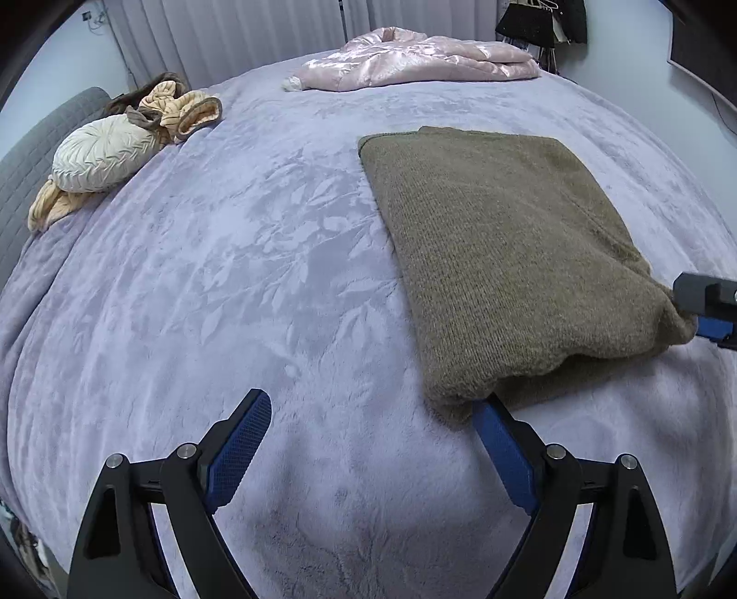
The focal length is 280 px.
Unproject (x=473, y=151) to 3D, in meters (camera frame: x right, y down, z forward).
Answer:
(0.091, -0.144, 0.208)

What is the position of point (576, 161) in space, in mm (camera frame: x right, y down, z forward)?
(196, -147, 189)

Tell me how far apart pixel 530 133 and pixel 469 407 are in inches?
14.08

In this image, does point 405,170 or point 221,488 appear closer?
point 221,488

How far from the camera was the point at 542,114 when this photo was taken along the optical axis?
0.311m

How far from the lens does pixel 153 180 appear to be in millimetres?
396

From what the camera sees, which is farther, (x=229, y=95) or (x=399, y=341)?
(x=229, y=95)

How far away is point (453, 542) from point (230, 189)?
38.3 cm

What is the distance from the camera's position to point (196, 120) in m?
0.451

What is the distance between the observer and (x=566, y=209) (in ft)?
0.539

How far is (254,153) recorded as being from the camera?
32.7 centimetres

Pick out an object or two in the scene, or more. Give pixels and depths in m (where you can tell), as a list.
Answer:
- shiny pink jacket [415, 60]
- round cream cushion [102, 155]
- grey headboard [27, 161]
- lilac blanket [229, 285]: 0.209 m
- folded olive-brown knit sweater [501, 258]: 0.120 m

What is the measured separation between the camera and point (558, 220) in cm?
15.0

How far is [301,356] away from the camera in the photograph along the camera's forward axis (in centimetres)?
16.5

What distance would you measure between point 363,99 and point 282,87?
36.7 centimetres

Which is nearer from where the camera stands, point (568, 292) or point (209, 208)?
point (568, 292)

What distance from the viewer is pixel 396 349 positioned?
158 mm

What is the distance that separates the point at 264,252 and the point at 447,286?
0.162m
